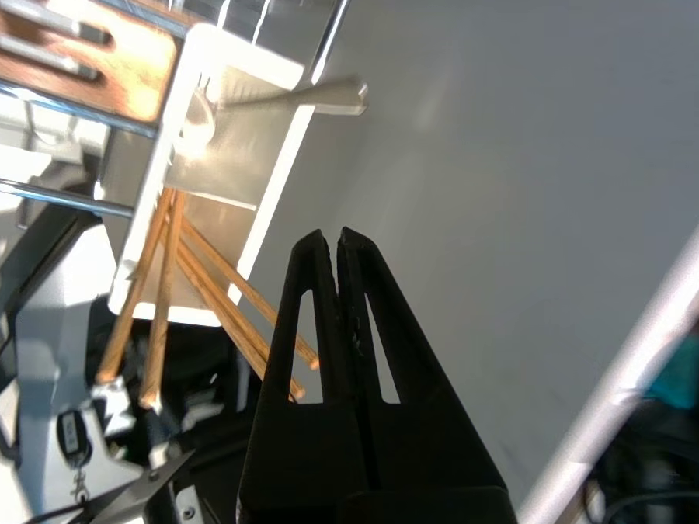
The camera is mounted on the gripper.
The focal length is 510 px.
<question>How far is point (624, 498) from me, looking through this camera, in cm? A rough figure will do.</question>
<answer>Its depth is about 46 cm.</answer>
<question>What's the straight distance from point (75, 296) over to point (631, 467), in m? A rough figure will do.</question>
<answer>That's roughly 0.61 m.</answer>
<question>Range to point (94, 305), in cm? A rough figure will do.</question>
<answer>Roughly 61 cm from the viewpoint.</answer>
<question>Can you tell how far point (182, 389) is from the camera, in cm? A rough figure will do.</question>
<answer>The camera is 76 cm from point (182, 389).</answer>
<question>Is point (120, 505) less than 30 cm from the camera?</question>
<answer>No.</answer>
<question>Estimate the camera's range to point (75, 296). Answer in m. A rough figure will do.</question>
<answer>Maybe 0.59 m.</answer>
